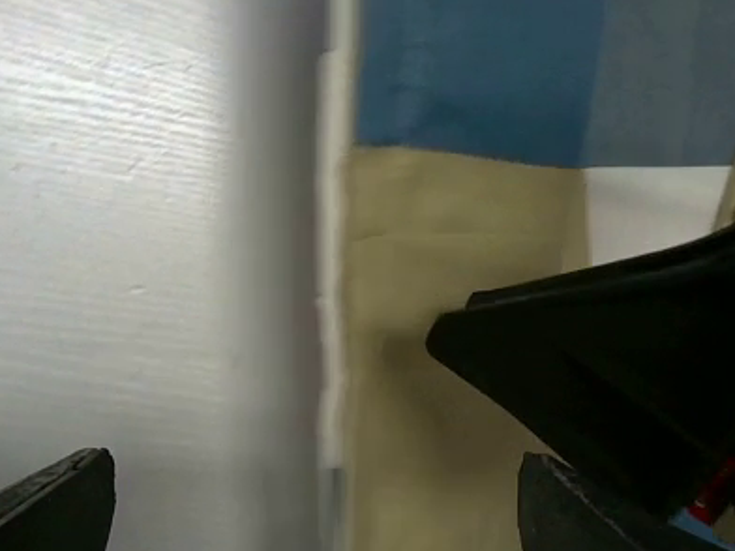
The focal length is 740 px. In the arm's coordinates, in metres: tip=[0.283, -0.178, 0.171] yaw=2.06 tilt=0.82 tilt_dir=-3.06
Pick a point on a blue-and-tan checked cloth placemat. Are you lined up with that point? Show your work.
Blue-and-tan checked cloth placemat: at (447, 267)
Going straight down, the gripper lands at: (172, 372)
Offset right in the image: about 0.095 m
Offset up in the image: about 0.042 m
Image right, in the arm's axes = (cos(yaw), sin(yaw)) = (cos(2.06), sin(2.06)) = (-0.470, 0.883)
Image up, in the arm's axes = (-sin(yaw), cos(yaw)) = (-0.883, -0.470)
Move = offset right * image right + offset up * image up = 0.095 * (-0.470, 0.883) + 0.042 * (-0.883, -0.470) = (-0.082, 0.064) m
Target = tip + move = (0.283, -0.178) + (-0.082, 0.064) = (0.201, -0.114) m
Distance to move = sqrt((-0.082)^2 + 0.064^2) = 0.104 m
Lined up (within 0.02 m)? 0.104 >= 0.02, so no
